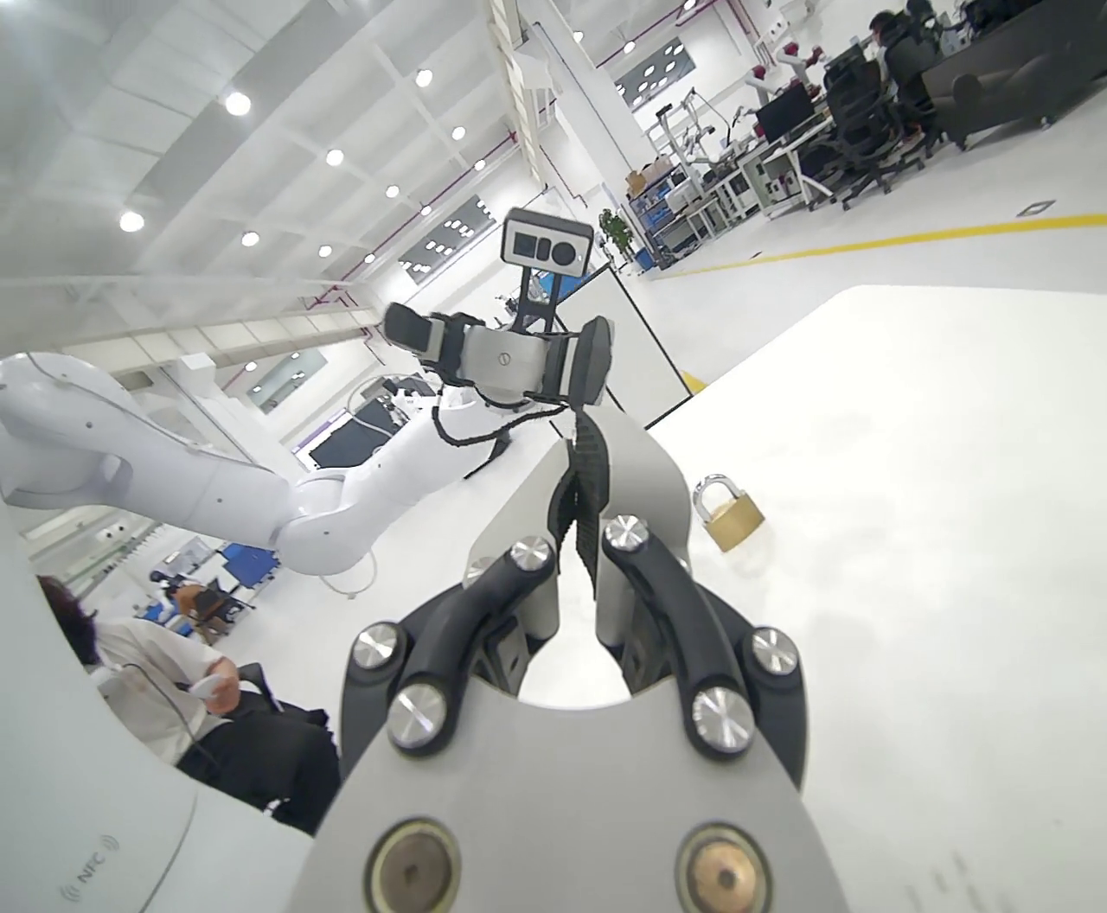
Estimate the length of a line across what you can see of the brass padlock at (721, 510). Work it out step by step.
Actual size ≈ 4.4 cm
Edges: (703, 524), (747, 492)
Size in the image = sqrt((747 - 703)^2 + (524 - 492)^2) = 54 px
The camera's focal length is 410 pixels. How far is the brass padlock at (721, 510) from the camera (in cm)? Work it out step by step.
Distance = focal length * actual size / size in the image = 410 * 4.4 / 54 = 33.4 cm
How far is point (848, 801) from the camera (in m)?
0.168
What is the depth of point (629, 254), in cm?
676.0
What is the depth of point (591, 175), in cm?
636.4
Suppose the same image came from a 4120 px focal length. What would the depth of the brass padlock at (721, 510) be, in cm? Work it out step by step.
Distance = focal length * actual size / size in the image = 4120 * 4.4 / 54 = 335.7 cm
